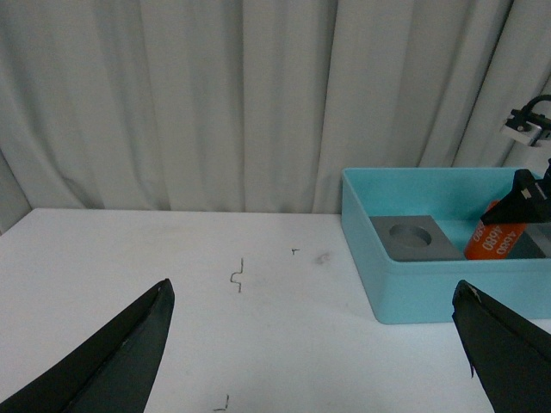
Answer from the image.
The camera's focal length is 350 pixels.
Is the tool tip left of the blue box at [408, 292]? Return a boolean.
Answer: True
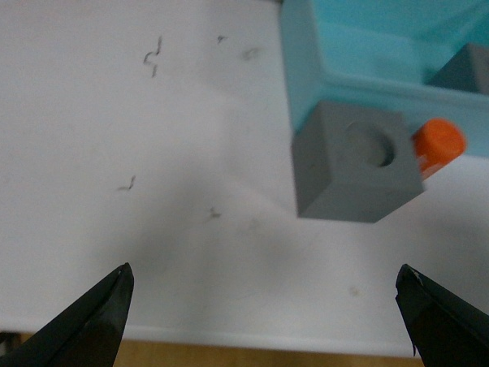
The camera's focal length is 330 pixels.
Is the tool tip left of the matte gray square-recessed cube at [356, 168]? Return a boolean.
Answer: True
